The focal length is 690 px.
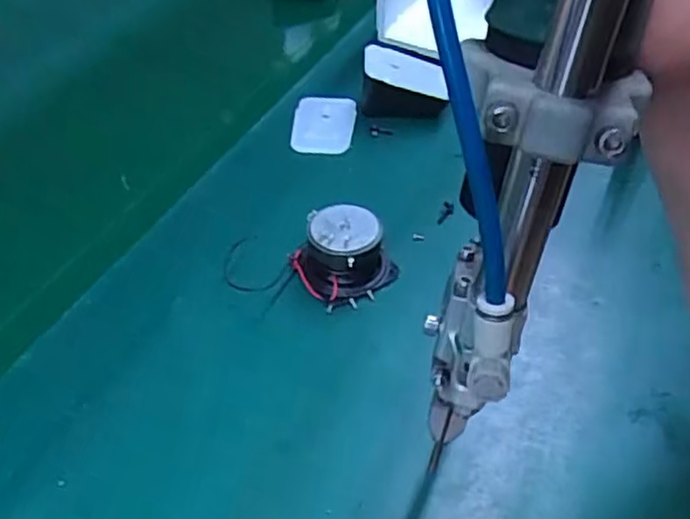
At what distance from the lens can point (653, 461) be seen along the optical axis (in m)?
0.341

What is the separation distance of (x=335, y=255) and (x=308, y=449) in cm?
10.9

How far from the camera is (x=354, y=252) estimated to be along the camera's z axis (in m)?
0.393

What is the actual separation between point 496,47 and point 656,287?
304 millimetres

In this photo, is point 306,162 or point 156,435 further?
point 306,162

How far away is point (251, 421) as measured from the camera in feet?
1.171

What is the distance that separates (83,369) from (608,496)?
0.903 ft

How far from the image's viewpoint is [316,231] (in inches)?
15.85

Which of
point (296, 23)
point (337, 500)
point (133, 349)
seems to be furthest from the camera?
point (296, 23)

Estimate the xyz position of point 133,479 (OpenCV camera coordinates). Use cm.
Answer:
(-10.2, 10.6, 33.3)

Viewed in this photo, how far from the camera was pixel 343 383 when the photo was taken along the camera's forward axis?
0.376 metres

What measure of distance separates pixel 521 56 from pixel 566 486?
246 millimetres

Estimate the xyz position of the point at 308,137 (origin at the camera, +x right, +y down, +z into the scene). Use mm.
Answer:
(-27, -91, 515)

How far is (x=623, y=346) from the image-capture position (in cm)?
38.8

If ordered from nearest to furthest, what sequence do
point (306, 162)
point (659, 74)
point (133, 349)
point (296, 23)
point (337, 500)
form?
point (659, 74) → point (337, 500) → point (133, 349) → point (306, 162) → point (296, 23)

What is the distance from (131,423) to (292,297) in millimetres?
115

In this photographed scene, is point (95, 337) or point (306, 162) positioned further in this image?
point (306, 162)

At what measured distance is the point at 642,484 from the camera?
33.6 centimetres

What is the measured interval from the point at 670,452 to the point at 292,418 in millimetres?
189

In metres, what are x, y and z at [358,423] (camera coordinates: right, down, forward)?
(0.007, 0.085, 0.358)

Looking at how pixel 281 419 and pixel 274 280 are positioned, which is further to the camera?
pixel 274 280

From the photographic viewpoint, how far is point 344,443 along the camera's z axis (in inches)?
13.76

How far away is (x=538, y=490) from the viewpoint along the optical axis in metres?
0.334
